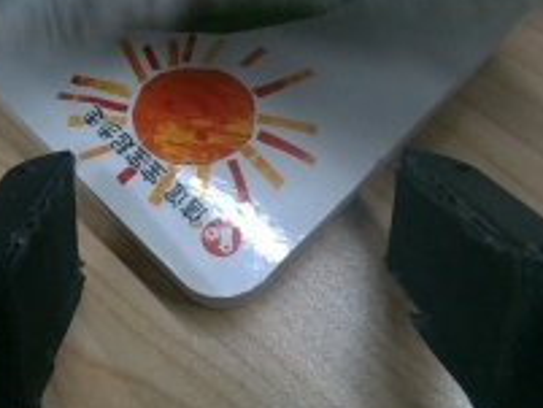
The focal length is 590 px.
What's the range from the camera to the white picture card @ <222, 141>? (Unit: centimetres)
Answer:
approx. 10.9 cm
What's the distance from my viewpoint to the spot at <68, 349>? (Unit: centimetres)
Answer:
approx. 10.3 cm
distance from the white picture card @ <222, 141> to the spot at <39, 260>? (Unit: centimetres)
Answer:
approx. 4.7 cm
Distance between the spot at <395, 360> and the spot at <422, 247> please
(Unit: centimetres)
Answer:
approx. 3.1 cm
The spot at <422, 247>: more than 10 cm from the lens or not? (yes/no)
Answer:
no
What distance separates the spot at <309, 355> from the camera? (Unit: centimetres)
Answer:
approx. 10.6 cm
Measure the straight-line distance from the spot at <449, 160> to the spot at <239, 66>. (Unit: centimetres)
Answer:
approx. 4.8 cm
What's the camera's distance to the spot at <449, 160>? (Unit: centimetres)
Answer:
approx. 8.7 cm
